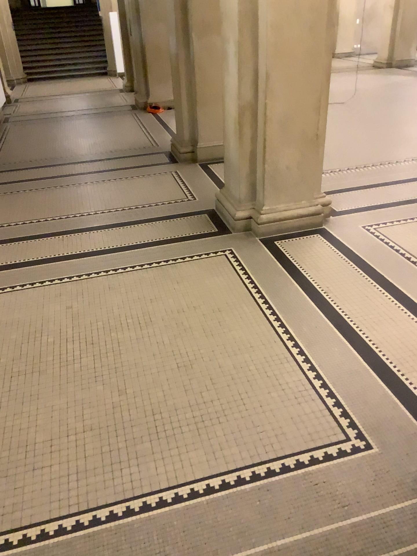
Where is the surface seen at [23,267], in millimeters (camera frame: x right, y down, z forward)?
(-1754, -46, 4379)

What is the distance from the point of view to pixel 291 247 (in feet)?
14.6

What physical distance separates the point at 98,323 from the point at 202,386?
108 cm

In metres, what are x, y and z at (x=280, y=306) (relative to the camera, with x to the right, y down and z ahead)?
(0.57, 0.27, 3.61)

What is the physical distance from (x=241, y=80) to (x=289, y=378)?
273cm

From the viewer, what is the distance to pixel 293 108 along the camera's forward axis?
420cm

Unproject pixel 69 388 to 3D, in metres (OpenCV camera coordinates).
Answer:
(-0.88, 0.74, 2.92)

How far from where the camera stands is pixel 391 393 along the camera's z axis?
8.99 feet

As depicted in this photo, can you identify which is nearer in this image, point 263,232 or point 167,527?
point 167,527

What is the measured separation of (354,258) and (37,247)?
10.3 feet

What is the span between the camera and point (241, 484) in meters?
2.28

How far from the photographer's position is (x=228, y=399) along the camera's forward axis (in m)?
2.78

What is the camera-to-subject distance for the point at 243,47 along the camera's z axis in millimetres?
4027

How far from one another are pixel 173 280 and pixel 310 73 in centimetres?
220

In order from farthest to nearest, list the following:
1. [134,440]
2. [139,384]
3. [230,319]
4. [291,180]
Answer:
[291,180] → [230,319] → [139,384] → [134,440]

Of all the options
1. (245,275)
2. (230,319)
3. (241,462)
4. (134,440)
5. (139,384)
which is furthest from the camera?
(245,275)

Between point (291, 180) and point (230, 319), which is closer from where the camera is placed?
point (230, 319)

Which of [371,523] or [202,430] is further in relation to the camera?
[202,430]

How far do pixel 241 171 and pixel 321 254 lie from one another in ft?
3.80

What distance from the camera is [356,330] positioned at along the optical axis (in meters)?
3.28

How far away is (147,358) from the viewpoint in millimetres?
3139

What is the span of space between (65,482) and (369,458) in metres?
1.56

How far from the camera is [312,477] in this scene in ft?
7.48
